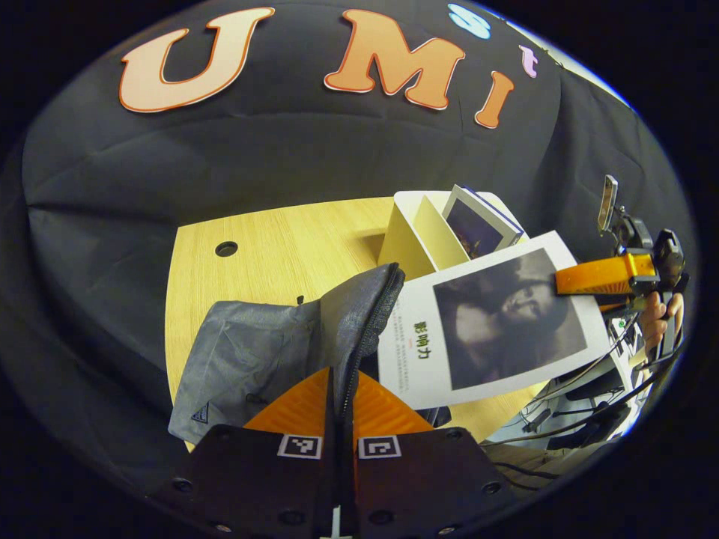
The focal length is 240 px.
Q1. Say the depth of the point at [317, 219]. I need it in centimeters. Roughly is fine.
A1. Roughly 64 cm from the viewpoint.

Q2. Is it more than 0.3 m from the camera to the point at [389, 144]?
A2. Yes

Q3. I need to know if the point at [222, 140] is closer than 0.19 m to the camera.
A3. No

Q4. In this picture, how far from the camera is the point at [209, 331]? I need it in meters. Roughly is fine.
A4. 0.32 m, roughly.

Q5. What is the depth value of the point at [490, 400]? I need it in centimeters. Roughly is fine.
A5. 35 cm.

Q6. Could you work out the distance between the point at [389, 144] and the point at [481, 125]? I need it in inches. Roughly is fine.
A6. About 14 in, straight-line.

